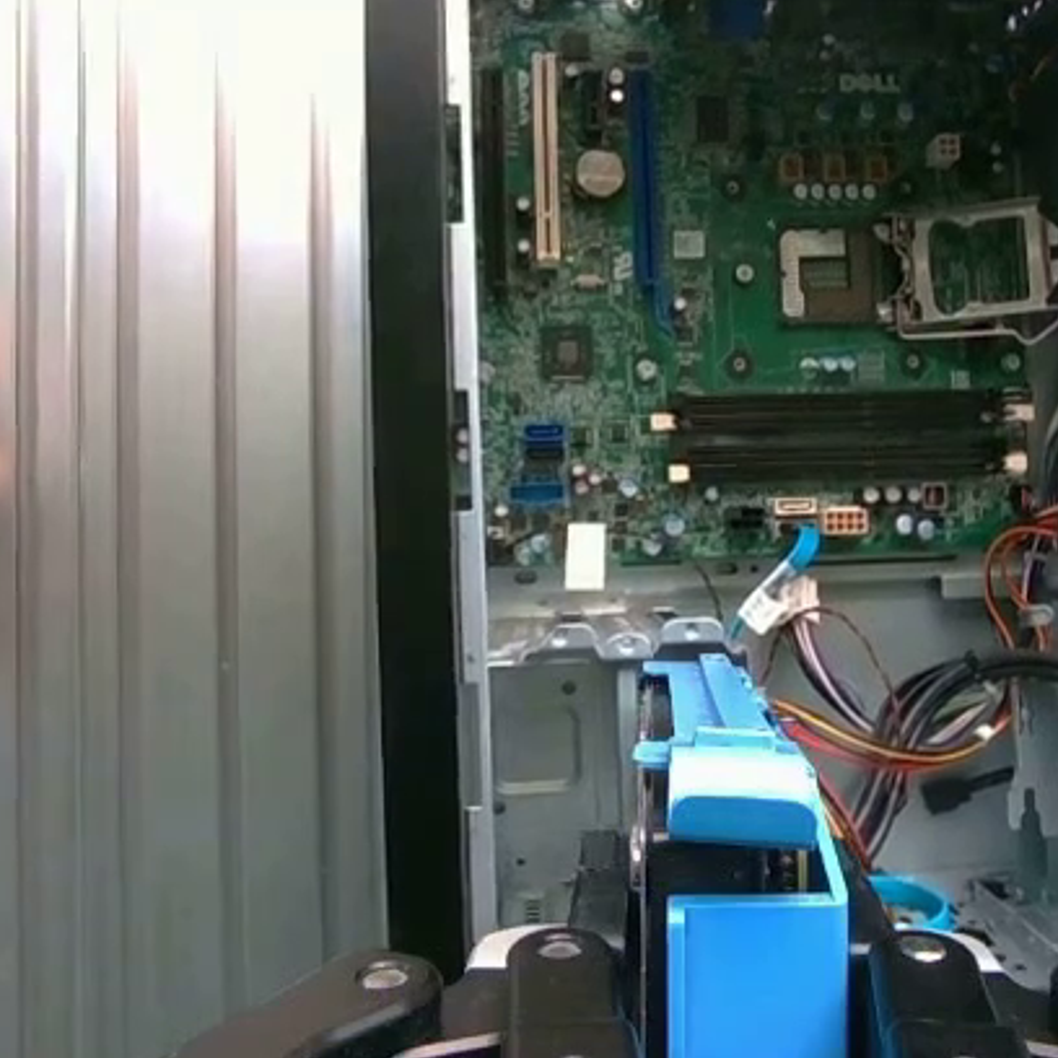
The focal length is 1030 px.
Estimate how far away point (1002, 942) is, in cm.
39.0
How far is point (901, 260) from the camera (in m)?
0.44
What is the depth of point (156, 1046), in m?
0.41
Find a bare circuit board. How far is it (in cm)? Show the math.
Pixel: (766, 247)
Opposite edges: (767, 22), (767, 556)
Size in pixels = 556 - 22 = 534 px
Real size ≈ 22.8 cm
Distance from the camera = focal length * real size / size in pixels = 1030 * 22.8 / 534 = 44.0 cm
